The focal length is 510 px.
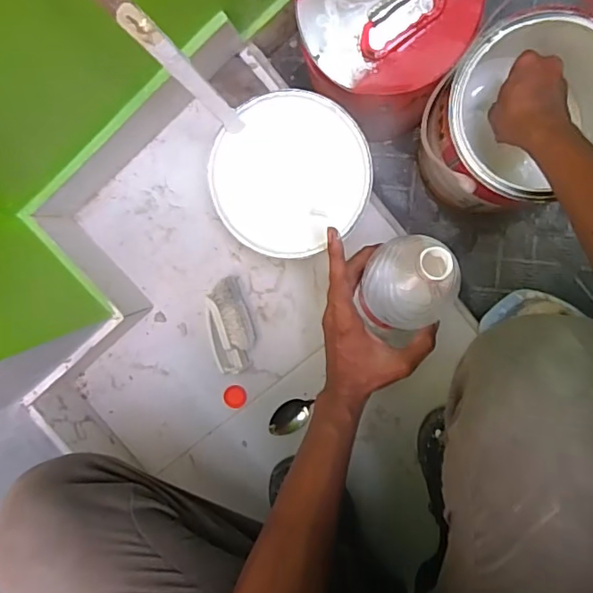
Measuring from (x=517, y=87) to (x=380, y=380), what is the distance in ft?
1.037

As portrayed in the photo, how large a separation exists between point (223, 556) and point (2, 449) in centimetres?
28.5

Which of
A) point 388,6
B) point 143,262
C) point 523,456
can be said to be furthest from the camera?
point 143,262

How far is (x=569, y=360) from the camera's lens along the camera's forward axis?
0.941ft

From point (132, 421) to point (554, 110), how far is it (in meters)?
0.635

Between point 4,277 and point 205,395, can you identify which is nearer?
point 4,277

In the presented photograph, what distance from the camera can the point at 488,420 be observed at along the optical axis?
0.296 metres

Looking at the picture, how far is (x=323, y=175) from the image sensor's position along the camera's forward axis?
520mm

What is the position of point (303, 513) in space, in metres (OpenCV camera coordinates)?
(0.006, 0.189, 0.443)

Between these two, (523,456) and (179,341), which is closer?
(523,456)

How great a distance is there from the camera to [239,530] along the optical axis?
0.499 metres

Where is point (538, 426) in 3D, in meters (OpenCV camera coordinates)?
(0.133, 0.071, 0.279)

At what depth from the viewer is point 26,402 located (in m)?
0.635

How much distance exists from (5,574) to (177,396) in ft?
1.109

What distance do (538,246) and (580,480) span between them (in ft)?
1.599

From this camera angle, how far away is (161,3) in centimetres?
48.5

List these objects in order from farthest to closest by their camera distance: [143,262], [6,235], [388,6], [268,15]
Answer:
[143,262], [268,15], [6,235], [388,6]

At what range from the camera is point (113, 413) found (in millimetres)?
724

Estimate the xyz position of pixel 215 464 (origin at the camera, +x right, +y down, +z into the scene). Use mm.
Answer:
(-114, 237, 715)

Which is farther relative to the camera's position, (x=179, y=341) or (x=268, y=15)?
(x=179, y=341)

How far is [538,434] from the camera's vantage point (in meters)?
0.280

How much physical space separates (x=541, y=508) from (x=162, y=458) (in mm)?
545

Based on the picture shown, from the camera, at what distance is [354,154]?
0.508 metres
